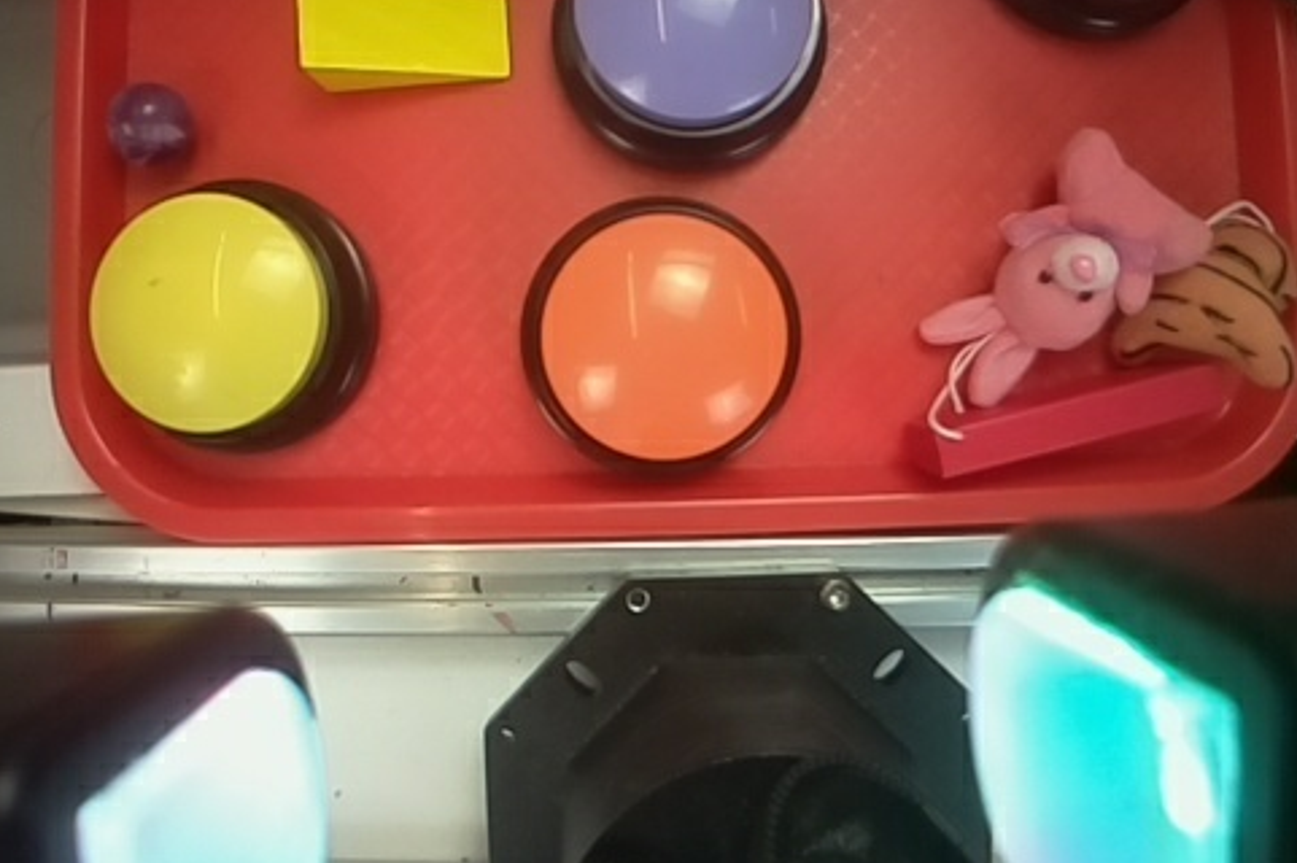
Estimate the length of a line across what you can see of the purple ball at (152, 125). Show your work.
Physical size ≈ 2.6 cm
Edges: (109, 125), (192, 125)
Size in pixels = 192 − 109 = 83 px
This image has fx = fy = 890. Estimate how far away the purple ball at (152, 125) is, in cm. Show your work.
Depth = focal length × physical size / size in pixels = 890 × 2.6 / 83 = 27.9 cm
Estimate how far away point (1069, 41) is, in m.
0.292
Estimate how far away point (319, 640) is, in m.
0.270
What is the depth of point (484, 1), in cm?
28.2
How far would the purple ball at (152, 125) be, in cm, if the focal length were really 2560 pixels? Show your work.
Depth = focal length × physical size / size in pixels = 2560 × 2.6 / 83 = 80.2 cm
